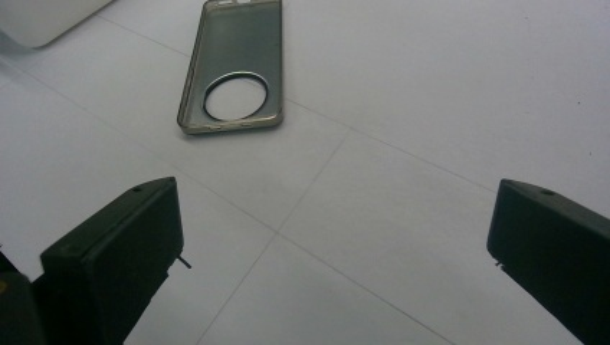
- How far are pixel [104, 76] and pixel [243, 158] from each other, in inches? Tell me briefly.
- As the crow flies, pixel [104, 76] to pixel [243, 158] is 6.7in.
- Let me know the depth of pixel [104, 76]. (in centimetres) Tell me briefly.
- Pixel [104, 76] has a depth from the camera of 28.5cm.
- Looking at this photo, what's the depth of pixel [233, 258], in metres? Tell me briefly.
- The distance from the camera to pixel [233, 258] is 0.191m.
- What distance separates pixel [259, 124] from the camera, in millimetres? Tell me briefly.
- Measured from the camera, pixel [259, 124] is 234mm away.
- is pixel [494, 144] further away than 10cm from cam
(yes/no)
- Yes
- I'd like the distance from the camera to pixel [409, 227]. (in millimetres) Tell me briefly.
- The camera is separated from pixel [409, 227] by 188mm.
